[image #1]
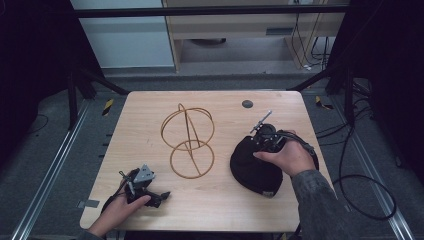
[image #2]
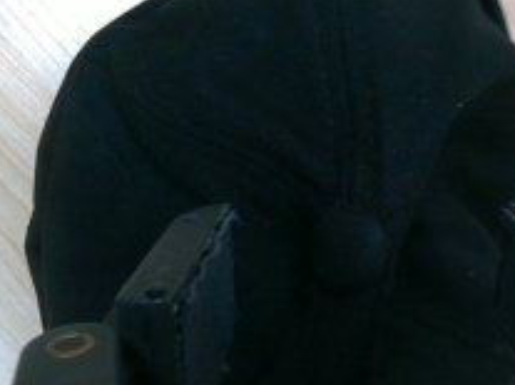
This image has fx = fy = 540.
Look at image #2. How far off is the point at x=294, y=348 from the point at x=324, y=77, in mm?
About 59 mm.

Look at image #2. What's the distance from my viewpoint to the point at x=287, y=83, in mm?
About 112 mm.

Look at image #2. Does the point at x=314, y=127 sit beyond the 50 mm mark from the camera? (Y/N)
Y.

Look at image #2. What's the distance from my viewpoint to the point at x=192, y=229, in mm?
About 92 mm.

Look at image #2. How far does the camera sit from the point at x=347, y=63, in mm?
About 119 mm.

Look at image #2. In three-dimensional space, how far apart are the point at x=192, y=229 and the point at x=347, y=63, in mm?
About 54 mm.

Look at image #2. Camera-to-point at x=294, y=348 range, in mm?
About 109 mm.

